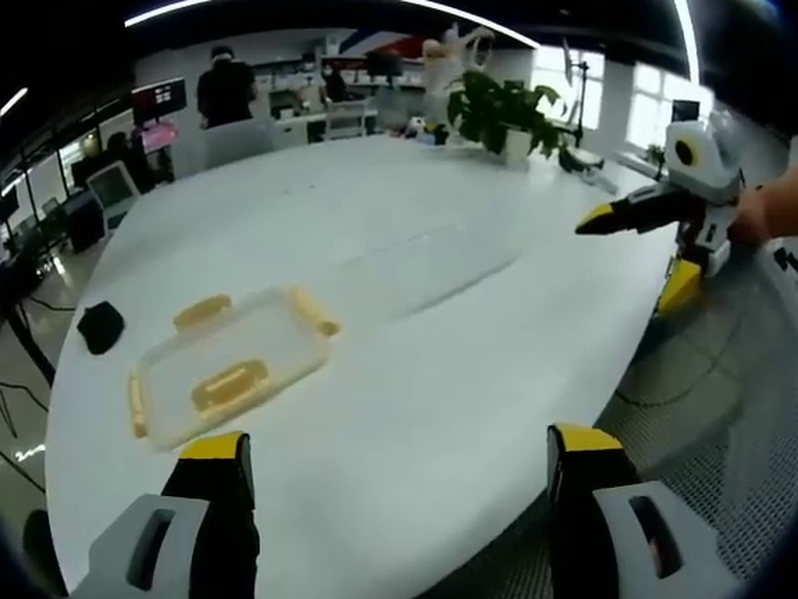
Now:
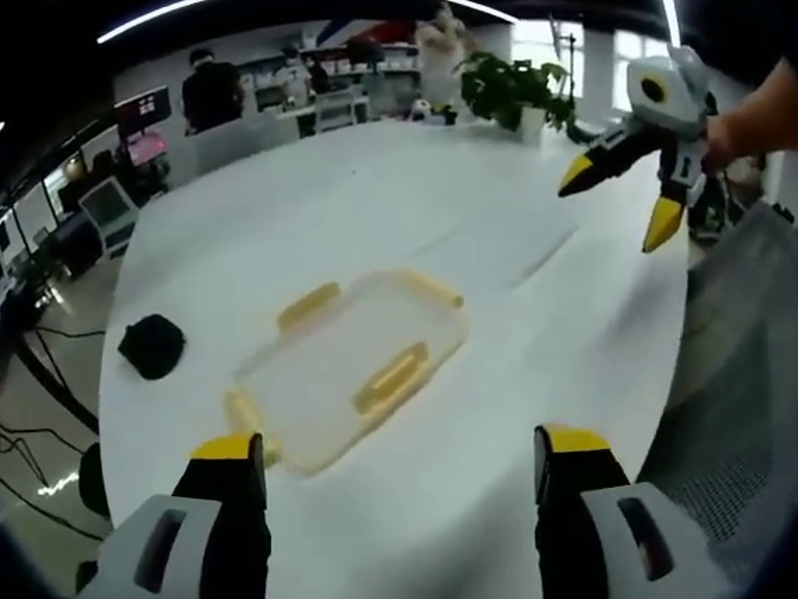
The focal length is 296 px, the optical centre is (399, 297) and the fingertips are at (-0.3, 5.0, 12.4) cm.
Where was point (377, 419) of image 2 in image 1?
[219, 419]
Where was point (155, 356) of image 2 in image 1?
[100, 336]
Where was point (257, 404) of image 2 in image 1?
[149, 388]
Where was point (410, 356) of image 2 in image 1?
[242, 369]
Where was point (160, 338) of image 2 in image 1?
[106, 321]
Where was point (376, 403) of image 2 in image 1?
[213, 405]
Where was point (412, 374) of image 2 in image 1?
[250, 387]
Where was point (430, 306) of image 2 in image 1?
[306, 328]
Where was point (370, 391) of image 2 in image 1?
[204, 392]
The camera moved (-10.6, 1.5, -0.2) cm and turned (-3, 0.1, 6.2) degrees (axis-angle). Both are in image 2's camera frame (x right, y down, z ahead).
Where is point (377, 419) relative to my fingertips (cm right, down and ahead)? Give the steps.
In image 1: (219, 419)
Lens distortion: too large to triangulate
Depth ~ 17.4 cm
Right of the camera ~ -1.4 cm
Down from the camera ~ 7.6 cm
From the fingertips = (right, down, depth) - fingertips = (-1.4, 7.6, 17.4) - (-0.3, 5.0, 12.4) = (-1.1, 2.6, 5.0) cm
Is that point where the fingertips would close? no
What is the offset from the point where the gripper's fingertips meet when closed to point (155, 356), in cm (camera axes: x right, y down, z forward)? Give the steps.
In image 1: (100, 336)
Lens distortion: too large to triangulate
Depth ~ 19.8 cm
Right of the camera ~ -22.4 cm
Down from the camera ~ 5.4 cm
From the fingertips = (right, down, depth) - fingertips = (-22.4, 5.4, 19.8) - (-0.3, 5.0, 12.4) = (-22.1, 0.4, 7.4) cm
Is that point where the fingertips would close? no
